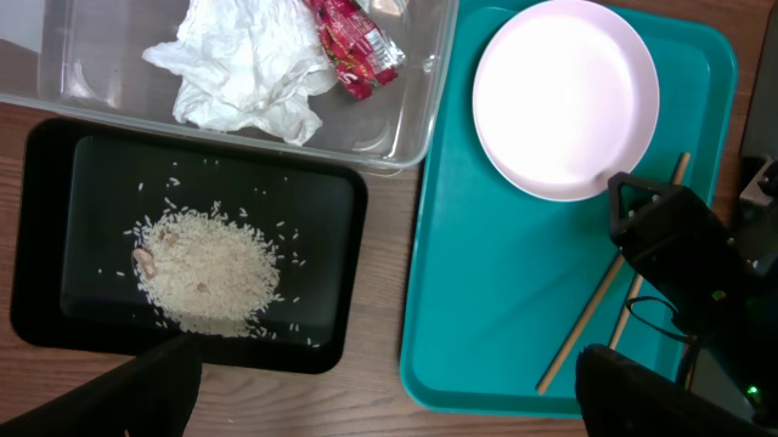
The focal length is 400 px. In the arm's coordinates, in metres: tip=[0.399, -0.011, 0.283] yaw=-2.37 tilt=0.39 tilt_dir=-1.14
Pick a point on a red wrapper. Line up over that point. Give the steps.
Red wrapper: pixel (366, 55)
Going straight down, the gripper lands at: (349, 229)
Error right in the picture ≈ 0.013 m
Error up in the picture ≈ 0.154 m
Picture right, in the arm's axes = (cos(yaw), sin(yaw)) = (cos(-2.37), sin(-2.37)) = (-0.717, -0.697)
Picture up, in the arm's axes = (-sin(yaw), cos(yaw)) = (0.697, -0.717)
Move = error right × picture right + error up × picture up = 0.013 × (-0.717, -0.697) + 0.154 × (0.697, -0.717) = (0.098, -0.119) m
New position = tip + move = (0.399, -0.011) + (0.098, -0.119) = (0.497, -0.130) m
Length of the move = √(0.098² + (-0.119)²) = 0.154 m
Lined up before moving (within 0.02 m)? 0.154 ≥ 0.02, so no
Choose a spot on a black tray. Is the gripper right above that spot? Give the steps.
Black tray: pixel (82, 310)
Going straight down, the gripper lands at: (349, 229)
Error right in the picture ≈ -0.245 m
Error up in the picture ≈ -0.074 m
Picture right, in the arm's axes = (cos(yaw), sin(yaw)) = (cos(-2.37), sin(-2.37)) = (-0.717, -0.697)
Picture up, in the arm's axes = (-sin(yaw), cos(yaw)) = (0.697, -0.717)
Move = error right × picture right + error up × picture up = -0.245 × (-0.717, -0.697) + (-0.074) × (0.697, -0.717) = (0.124, 0.224) m
New position = tip + move = (0.399, -0.011) + (0.124, 0.224) = (0.523, 0.213) m
Length of the move = √(0.124² + 0.224²) = 0.256 m
Lined up (within 0.02 m)? 0.256 ≥ 0.02, so no
